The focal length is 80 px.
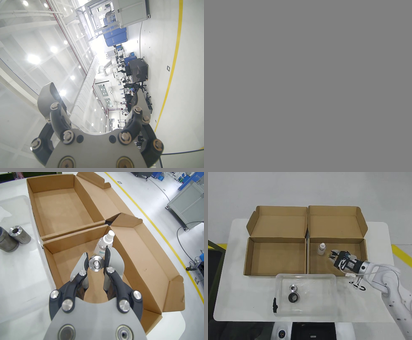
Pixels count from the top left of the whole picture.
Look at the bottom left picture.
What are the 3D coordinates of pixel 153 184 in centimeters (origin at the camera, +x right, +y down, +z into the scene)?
(223.0, -280.7, 275.9)

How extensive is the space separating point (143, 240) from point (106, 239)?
29.5 centimetres

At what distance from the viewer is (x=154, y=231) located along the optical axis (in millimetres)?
1474

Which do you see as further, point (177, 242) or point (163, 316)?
point (177, 242)

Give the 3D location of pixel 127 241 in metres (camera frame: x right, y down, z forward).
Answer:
(0.107, -0.044, 0.282)

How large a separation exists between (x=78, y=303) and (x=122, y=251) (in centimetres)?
22.5

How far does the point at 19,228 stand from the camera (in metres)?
0.213

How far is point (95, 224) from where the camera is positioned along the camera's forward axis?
0.846 ft

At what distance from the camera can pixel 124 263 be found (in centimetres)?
26.5

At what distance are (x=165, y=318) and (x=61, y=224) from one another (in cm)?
54.9

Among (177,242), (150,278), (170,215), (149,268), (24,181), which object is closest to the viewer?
(150,278)

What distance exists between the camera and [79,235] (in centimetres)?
23.8

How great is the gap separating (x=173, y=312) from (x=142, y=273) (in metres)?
0.252

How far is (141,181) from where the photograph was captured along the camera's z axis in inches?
96.98

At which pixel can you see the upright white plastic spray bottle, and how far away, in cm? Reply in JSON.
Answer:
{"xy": [104, 243], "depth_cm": 18.7}

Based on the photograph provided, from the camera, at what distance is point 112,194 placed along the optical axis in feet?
1.545

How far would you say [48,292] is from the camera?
8.63 inches

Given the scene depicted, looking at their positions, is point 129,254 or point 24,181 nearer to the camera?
point 129,254
